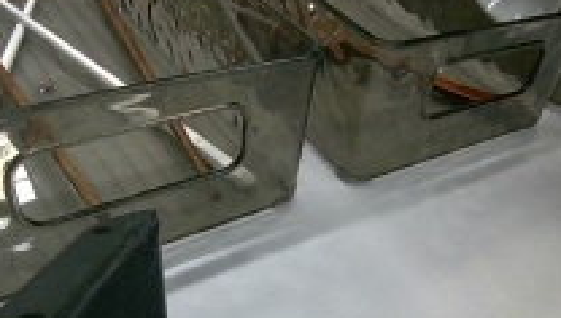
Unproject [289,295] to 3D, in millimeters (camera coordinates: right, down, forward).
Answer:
(4, 54, 227)

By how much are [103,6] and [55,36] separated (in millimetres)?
61

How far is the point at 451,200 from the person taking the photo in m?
0.285

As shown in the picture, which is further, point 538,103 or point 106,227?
point 538,103

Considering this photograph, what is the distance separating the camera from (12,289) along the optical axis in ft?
0.684

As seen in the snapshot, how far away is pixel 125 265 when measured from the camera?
8.3cm

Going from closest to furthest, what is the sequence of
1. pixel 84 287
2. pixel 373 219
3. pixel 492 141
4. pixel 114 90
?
1. pixel 84 287
2. pixel 114 90
3. pixel 373 219
4. pixel 492 141

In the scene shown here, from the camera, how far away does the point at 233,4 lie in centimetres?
27.9

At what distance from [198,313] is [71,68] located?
18.4cm

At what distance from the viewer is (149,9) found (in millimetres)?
367

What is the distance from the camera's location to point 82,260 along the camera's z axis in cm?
8.2

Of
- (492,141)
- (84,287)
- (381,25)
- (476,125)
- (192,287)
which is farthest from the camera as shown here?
(381,25)

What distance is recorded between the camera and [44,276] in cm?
7.8

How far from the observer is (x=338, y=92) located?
273 millimetres

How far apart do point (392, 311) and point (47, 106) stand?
143mm

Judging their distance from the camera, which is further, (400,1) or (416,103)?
(400,1)

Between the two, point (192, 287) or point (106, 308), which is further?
point (192, 287)

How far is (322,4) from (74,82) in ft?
0.479

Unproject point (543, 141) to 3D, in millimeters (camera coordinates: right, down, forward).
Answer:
(157, -11, 339)

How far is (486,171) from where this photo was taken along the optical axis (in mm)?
309

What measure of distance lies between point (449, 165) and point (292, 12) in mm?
114

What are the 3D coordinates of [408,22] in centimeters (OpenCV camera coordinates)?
(9.7, -10.2, 44.2)
